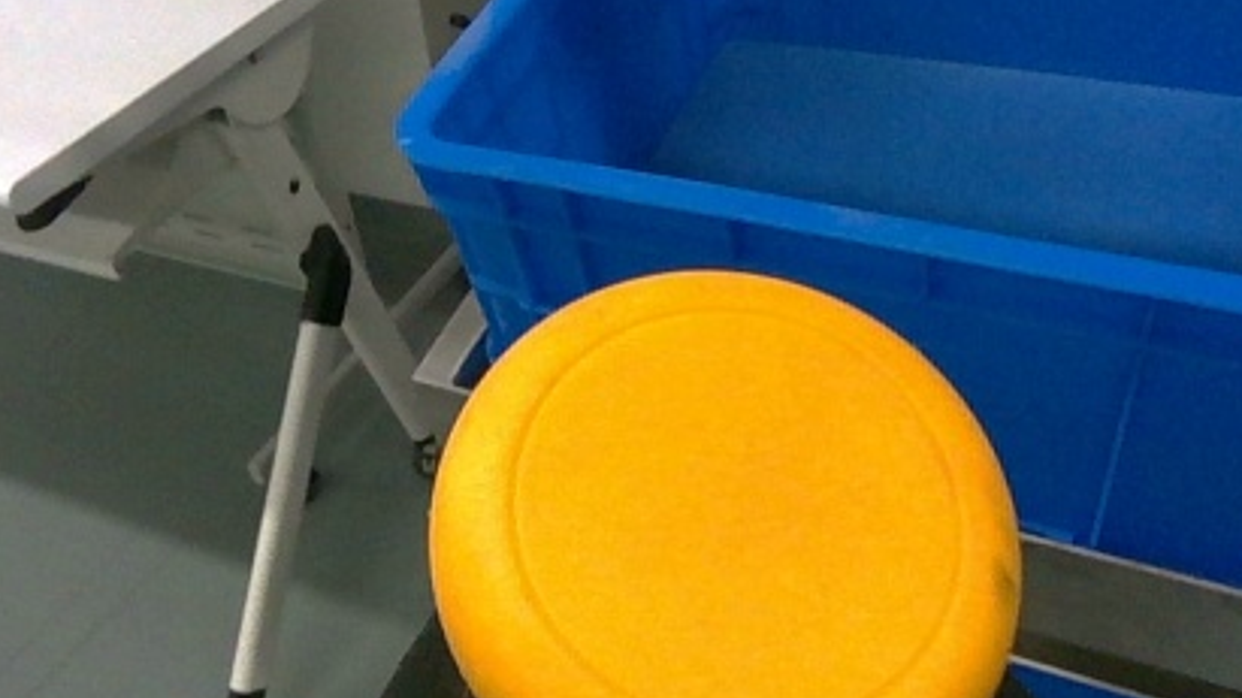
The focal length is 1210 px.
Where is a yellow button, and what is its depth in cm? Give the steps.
Position in the image: (726, 536)
Edges: (433, 557), (1016, 557)
Apparent size = 1016 - 433 = 583 px
Physical size ≈ 3.6 cm
Depth = focal length · physical size / apparent size = 1210 · 3.6 / 583 = 7.5 cm
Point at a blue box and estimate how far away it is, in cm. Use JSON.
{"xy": [1122, 92], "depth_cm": 65.5}
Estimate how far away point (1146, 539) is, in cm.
45.8
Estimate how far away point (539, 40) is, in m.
0.529
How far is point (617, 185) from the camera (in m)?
0.438
